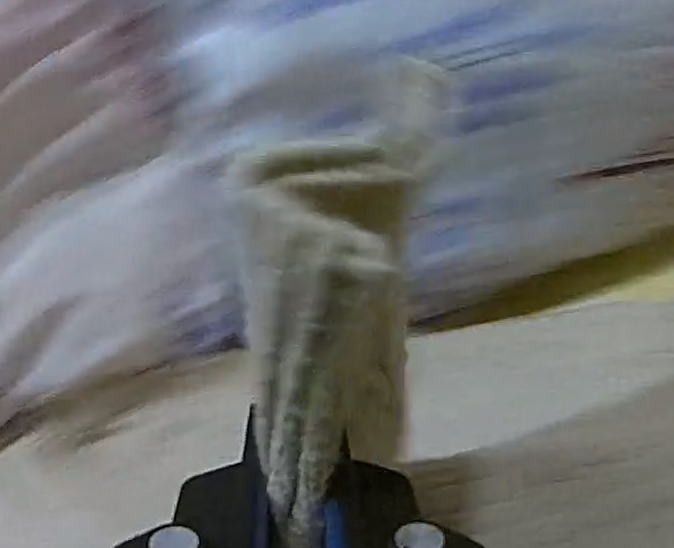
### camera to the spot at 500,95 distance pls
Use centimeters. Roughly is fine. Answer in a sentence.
Relative to the camera, the spot at 500,95 sits at a depth of 19 centimetres.

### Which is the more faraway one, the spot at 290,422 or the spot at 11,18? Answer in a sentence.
Of the two, the spot at 290,422 and the spot at 11,18, the farther is the spot at 11,18.

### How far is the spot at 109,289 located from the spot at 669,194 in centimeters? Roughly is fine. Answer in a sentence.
A string stretched from the spot at 109,289 to the spot at 669,194 would measure 25 centimetres.

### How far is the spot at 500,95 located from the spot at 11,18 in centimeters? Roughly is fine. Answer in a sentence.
The 3D distance between the spot at 500,95 and the spot at 11,18 comes to 21 centimetres.

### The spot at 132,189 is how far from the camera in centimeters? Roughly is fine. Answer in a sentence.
The camera is separated from the spot at 132,189 by 28 centimetres.

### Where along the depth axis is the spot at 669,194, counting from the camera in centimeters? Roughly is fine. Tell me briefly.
The depth at the spot at 669,194 is 21 centimetres.

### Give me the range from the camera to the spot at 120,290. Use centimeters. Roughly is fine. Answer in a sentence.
Measured from the camera, the spot at 120,290 is 28 centimetres away.

